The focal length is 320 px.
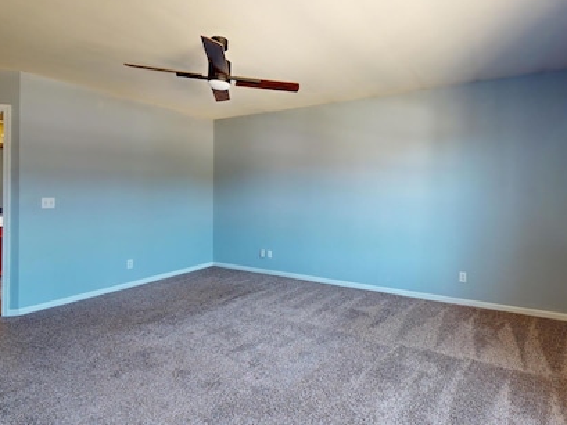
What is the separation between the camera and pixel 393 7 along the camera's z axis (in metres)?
2.16

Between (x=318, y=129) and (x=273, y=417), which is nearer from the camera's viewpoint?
(x=273, y=417)

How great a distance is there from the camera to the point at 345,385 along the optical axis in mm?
2073

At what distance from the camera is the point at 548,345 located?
2323 mm

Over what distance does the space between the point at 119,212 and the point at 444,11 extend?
4.40 meters

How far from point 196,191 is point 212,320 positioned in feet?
9.15

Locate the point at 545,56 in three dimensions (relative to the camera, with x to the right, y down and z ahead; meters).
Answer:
(2.38, -1.43, 2.57)

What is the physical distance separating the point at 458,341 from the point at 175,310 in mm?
2920

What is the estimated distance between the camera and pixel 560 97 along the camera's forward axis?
282 cm

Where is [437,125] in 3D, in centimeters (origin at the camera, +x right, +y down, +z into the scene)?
(184, -103, 357)

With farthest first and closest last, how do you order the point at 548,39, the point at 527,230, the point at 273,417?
1. the point at 527,230
2. the point at 548,39
3. the point at 273,417

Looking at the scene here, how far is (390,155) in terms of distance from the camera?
395 centimetres

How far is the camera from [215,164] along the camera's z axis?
5911 millimetres

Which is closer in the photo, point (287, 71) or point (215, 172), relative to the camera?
point (287, 71)

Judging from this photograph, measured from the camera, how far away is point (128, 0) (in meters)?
2.41

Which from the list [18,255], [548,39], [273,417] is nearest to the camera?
[273,417]

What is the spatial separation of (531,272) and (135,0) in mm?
4151

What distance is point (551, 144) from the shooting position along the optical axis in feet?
9.41

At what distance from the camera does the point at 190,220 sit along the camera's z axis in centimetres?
566

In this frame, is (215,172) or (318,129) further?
(215,172)

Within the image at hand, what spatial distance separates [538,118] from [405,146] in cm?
142

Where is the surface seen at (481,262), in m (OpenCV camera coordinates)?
(2.26, 0.57, 3.29)

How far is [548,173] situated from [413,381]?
100 inches
